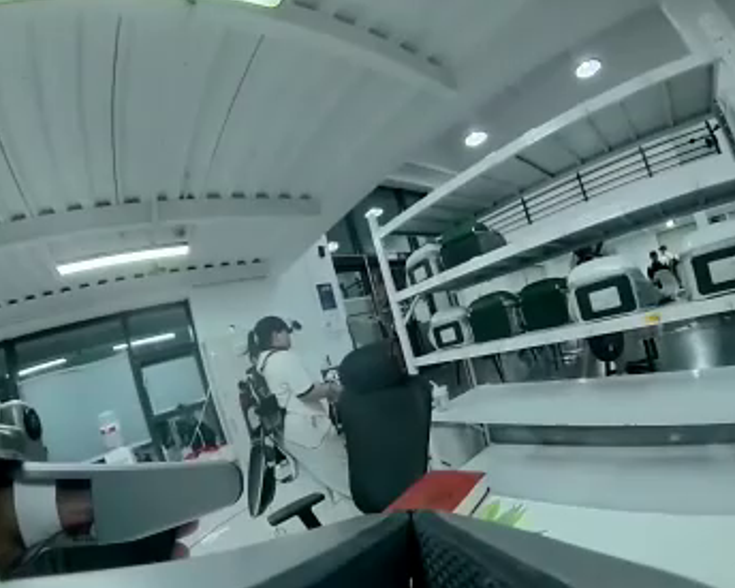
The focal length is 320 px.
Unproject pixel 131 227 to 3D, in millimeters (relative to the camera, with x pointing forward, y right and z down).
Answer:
(2500, -1986, -614)

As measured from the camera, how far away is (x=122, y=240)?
3.009m

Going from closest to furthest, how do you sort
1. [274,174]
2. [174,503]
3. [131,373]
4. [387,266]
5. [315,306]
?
[174,503] < [387,266] < [274,174] < [131,373] < [315,306]

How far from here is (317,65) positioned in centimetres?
187.8

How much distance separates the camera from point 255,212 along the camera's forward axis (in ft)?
10.605

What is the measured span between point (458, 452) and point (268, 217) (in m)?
2.862

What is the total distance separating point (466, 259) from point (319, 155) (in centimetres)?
183.3

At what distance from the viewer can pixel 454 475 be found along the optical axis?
0.669m

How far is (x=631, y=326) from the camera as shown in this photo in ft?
3.199

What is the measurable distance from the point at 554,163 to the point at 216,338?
169.18 inches

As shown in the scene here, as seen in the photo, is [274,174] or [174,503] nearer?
[174,503]

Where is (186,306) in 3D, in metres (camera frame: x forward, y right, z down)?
(4.625, -2.702, 0.122)

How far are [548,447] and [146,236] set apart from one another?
414.6cm

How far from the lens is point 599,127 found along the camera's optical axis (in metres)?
1.189

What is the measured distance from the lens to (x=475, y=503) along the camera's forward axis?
1.897 feet

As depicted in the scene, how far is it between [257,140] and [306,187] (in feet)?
3.160

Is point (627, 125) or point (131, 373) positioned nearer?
point (627, 125)

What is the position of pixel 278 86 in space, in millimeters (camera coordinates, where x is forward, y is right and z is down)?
(1969, -587, -1342)

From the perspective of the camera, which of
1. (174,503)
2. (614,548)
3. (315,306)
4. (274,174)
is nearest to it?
(174,503)

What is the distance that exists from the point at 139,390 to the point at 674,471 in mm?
5522

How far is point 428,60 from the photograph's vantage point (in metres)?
2.002

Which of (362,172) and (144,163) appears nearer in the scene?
(144,163)

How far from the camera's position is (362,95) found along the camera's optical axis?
7.362 ft
